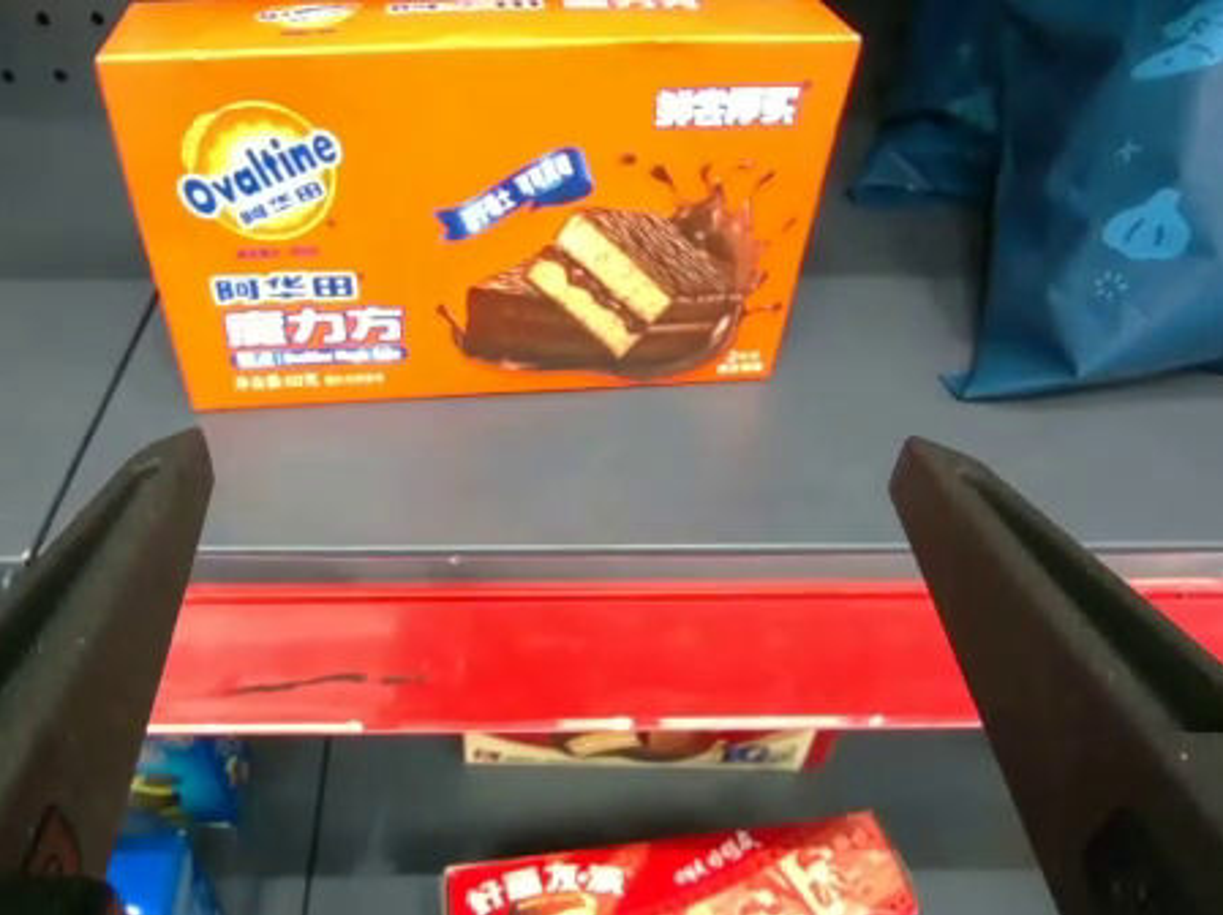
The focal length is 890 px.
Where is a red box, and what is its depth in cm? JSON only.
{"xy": [687, 894], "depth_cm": 48.7}
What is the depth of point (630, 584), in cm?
23.1
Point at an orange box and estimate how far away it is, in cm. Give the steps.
Position in the image: (475, 189)
Edge pixels: (134, 206), (815, 206)
Size in the image = 815 - 134 = 681 px
Real size ≈ 18.6 cm
Distance from the camera = focal length × real size / size in the image = 890 × 18.6 / 681 = 24.3 cm
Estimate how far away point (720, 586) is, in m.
0.229
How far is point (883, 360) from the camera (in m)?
0.302
